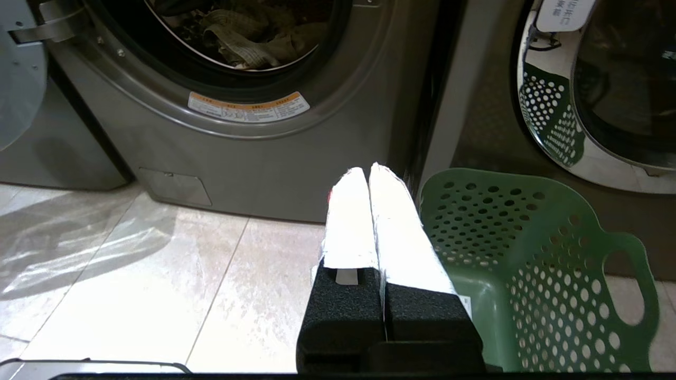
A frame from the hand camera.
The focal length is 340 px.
Of the laundry basket seen at 533,253 and pixel 625,189, the more remote from the camera is the laundry basket seen at 533,253.
Looking through the camera, pixel 285,135 is about 65.8 centimetres away.
Of pixel 81,180 and pixel 567,152, the one nearer the lens is pixel 567,152.
Pixel 214,48 is at a depth of 70.0 centimetres.
The range from the camera to pixel 522,187 is 60.2 centimetres.
The camera depth at pixel 549,258 is 61.9 centimetres.
Between pixel 625,189 and the laundry basket seen at 533,253, the distance is 18.6 centimetres.
